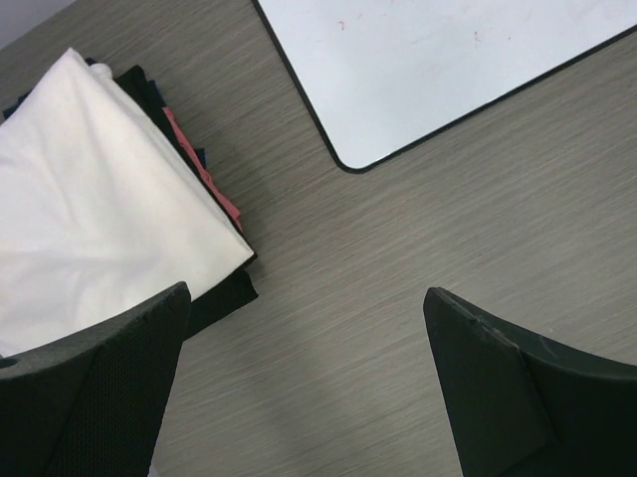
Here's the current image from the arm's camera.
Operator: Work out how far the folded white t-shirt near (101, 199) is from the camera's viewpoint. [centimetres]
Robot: Approx. 32.5 centimetres
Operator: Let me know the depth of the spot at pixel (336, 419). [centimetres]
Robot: Approx. 43.1 centimetres
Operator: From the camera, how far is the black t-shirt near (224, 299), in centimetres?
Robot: Approx. 36.3 centimetres
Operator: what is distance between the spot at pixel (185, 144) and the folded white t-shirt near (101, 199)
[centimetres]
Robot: Approx. 9.4 centimetres
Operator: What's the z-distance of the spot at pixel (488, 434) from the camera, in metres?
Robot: Approx. 0.097 metres
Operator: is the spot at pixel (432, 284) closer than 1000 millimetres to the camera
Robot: Yep
